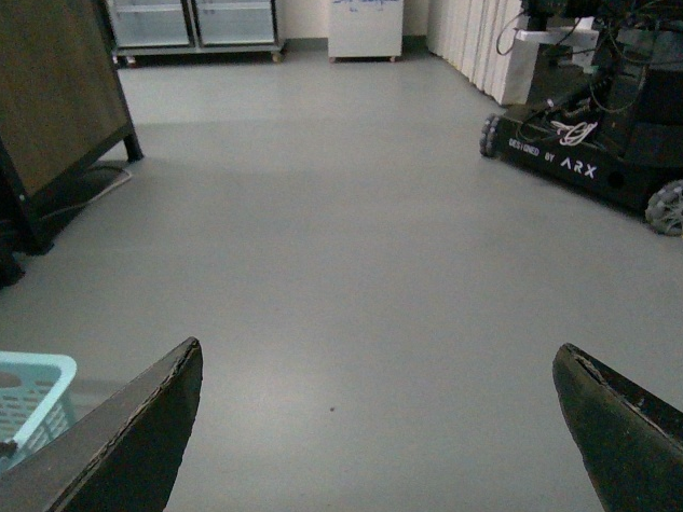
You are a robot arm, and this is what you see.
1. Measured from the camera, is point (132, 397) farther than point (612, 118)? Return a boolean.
False
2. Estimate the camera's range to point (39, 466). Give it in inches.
2.5 inches.
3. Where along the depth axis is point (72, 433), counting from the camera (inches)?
2.7 inches.
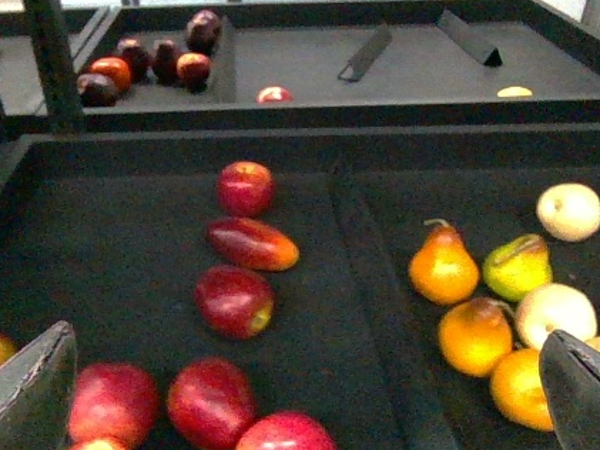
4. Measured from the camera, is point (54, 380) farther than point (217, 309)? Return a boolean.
False
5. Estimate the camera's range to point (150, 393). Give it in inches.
20.7 inches.
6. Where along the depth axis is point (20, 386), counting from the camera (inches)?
3.0 inches.
